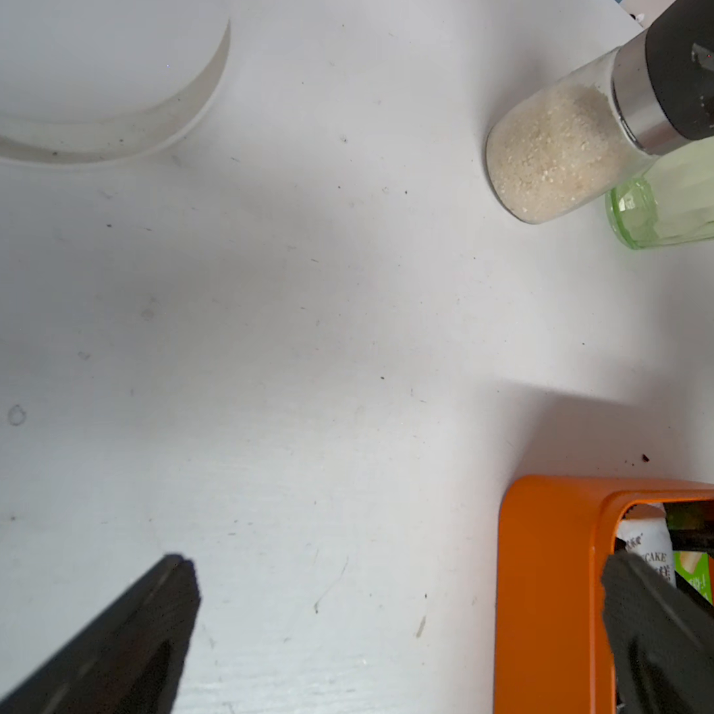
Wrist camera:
Q: Please tell me how far I should go up or down in the gripper's own frame to center on the translucent green cup at (x=710, y=190). Measure in mm. Answer in a sentence.
A: In the gripper's frame, the translucent green cup at (x=710, y=190) sits relative to its pointing line, up or down, at 37 millimetres up.
Q: How far to go forward till I'm level with the translucent green cup at (x=710, y=190)? Measure in mm. Answer in a sentence.
A: Measured along the approach axis, the fingertips are short of the translucent green cup at (x=710, y=190) by 191 millimetres.
Q: Compute the lateral displacement of the translucent green cup at (x=710, y=190) from the center of the fingertips. Measure in mm. Answer in a sentence.
A: The sideways correction needed to align the end effector with the translucent green cup at (x=710, y=190) is 174 millimetres to the right.
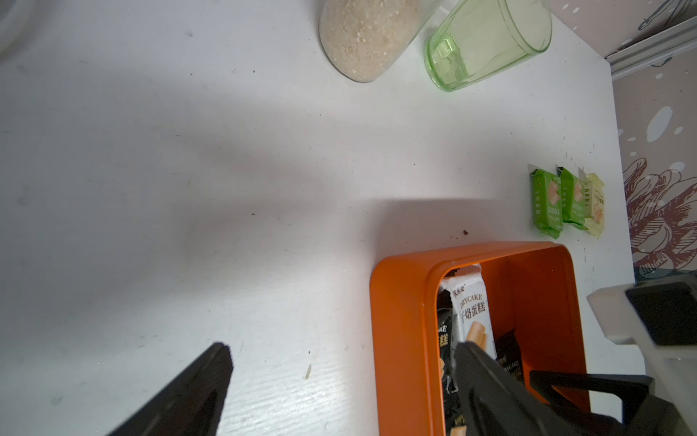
Q: Please tell me how far I should go up or down in the gripper's own frame to center on the translucent green cup at (x=490, y=33). Measure in mm. Answer in a sentence.
A: In the gripper's frame, the translucent green cup at (x=490, y=33) sits relative to its pointing line, up or down, at 118 millimetres up.
Q: How far to go forward till I'm level with the translucent green cup at (x=490, y=33)? Measure in mm. Answer in a sentence.
A: Measured along the approach axis, the fingertips are short of the translucent green cup at (x=490, y=33) by 157 millimetres.
Q: Compute the lateral displacement of the green packet at (x=572, y=186) from the center of the fingertips. Measure in mm. Answer in a sentence.
A: The sideways correction needed to align the end effector with the green packet at (x=572, y=186) is 319 millimetres to the right.
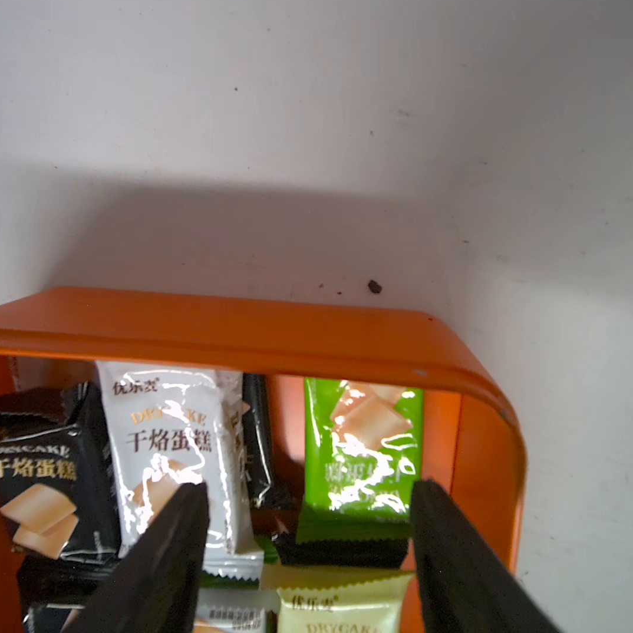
Q: Please tell me how far I should go up or down in the gripper's own frame to center on the pale yellow packet at (x=329, y=597). Measure in mm. Answer in a sentence.
A: In the gripper's frame, the pale yellow packet at (x=329, y=597) sits relative to its pointing line, up or down, at 72 millimetres down.
Q: How far to go forward till I'm level with the black packet at (x=42, y=428)? Measure in mm. Answer in a sentence.
A: Measured along the approach axis, the fingertips are short of the black packet at (x=42, y=428) by 35 millimetres.
Q: Compute the lateral displacement of the white packet at (x=172, y=410) from the center of the fingertips. Measure in mm. Answer in a sentence.
A: The sideways correction needed to align the end effector with the white packet at (x=172, y=410) is 45 millimetres to the left.
